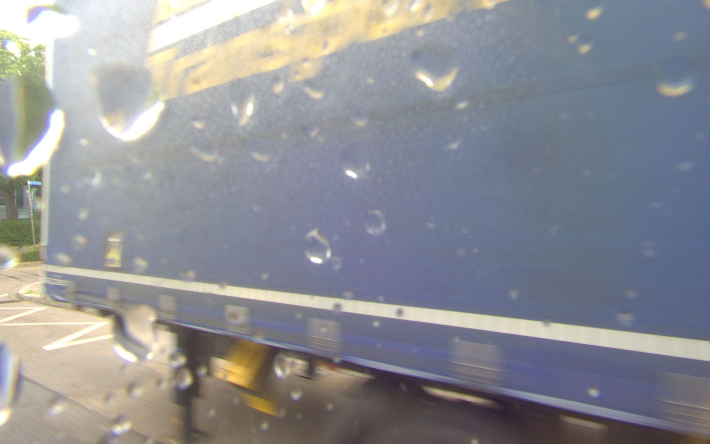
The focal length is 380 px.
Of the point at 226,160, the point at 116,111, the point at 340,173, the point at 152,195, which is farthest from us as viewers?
the point at 116,111

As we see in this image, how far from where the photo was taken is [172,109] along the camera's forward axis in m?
2.15

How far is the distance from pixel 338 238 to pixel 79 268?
7.32 ft

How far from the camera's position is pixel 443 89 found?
46.9 inches

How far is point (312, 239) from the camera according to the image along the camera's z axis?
166cm

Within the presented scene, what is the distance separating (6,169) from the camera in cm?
1914

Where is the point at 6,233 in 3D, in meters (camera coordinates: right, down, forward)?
(-19.87, 0.62, 21.32)

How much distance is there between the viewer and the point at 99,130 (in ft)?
8.28

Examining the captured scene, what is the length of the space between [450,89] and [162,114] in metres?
1.75

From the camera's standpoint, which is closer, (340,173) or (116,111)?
(340,173)

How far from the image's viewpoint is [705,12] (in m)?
1.02

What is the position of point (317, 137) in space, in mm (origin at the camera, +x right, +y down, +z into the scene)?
(-147, -320, 1506)

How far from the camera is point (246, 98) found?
1.81 meters

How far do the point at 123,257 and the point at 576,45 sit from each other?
2496 mm

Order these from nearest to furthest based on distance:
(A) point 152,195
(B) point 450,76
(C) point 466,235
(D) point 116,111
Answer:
(B) point 450,76
(C) point 466,235
(A) point 152,195
(D) point 116,111

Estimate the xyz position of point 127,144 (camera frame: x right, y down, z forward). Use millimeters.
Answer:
(-1424, -468, 2357)

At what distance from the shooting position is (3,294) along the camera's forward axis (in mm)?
9197

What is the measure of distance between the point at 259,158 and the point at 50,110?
2.42m

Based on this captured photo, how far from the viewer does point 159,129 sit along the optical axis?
2.21 meters

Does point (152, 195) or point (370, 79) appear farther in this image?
point (152, 195)

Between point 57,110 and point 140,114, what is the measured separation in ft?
3.86

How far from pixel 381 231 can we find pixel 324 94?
562 mm

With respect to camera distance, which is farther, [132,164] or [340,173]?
[132,164]
